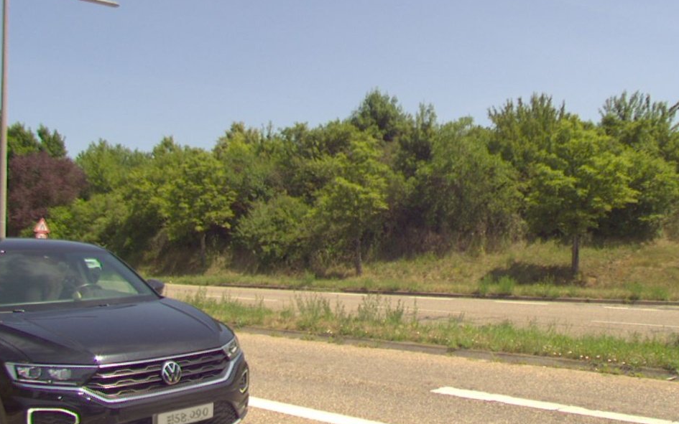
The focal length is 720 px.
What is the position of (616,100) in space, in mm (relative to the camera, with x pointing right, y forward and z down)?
(15859, 40798, -6228)

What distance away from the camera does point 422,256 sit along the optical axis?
32.3m

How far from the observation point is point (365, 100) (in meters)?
44.7

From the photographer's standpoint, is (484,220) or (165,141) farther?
(165,141)

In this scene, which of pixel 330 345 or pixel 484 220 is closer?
pixel 330 345

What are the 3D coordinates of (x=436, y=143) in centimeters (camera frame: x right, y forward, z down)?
(484, 3544, -330)

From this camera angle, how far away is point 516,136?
114ft

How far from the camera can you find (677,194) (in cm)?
3132

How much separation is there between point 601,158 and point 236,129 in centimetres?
3290

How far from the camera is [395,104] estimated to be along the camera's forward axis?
1735 inches

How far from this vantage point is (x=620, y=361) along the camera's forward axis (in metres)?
7.99

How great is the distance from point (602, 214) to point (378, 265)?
32.7 feet

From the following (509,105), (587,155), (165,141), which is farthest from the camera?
(165,141)

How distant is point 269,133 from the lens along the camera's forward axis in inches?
1785

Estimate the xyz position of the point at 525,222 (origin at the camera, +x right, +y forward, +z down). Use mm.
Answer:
(8582, 32673, 469)

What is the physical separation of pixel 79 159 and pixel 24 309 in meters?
58.8

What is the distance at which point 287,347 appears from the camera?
33.6ft

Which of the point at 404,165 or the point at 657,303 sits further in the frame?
the point at 404,165

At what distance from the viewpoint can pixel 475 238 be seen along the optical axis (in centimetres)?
3261

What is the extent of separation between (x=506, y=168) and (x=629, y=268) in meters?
6.62

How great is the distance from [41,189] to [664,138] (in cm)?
4000

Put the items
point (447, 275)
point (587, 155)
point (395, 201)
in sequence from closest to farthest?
point (587, 155) → point (447, 275) → point (395, 201)

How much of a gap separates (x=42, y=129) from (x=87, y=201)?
23.9 feet
